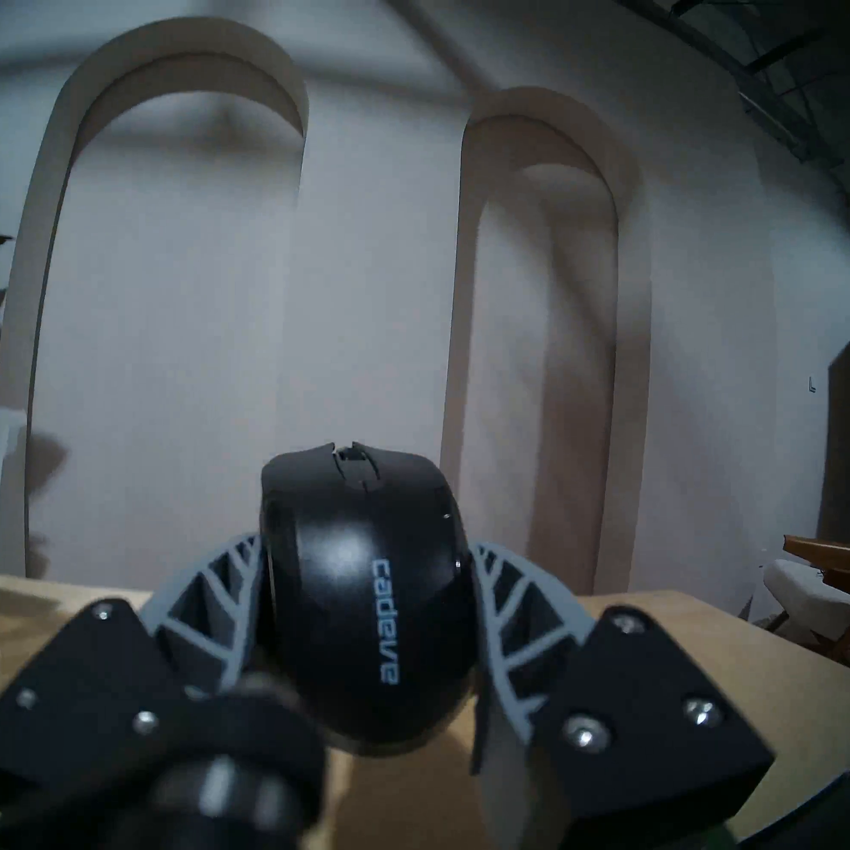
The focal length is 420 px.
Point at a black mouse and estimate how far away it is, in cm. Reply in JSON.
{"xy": [373, 618], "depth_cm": 8.9}
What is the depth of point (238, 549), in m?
0.105
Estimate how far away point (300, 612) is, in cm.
9.0
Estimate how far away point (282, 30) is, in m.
1.160
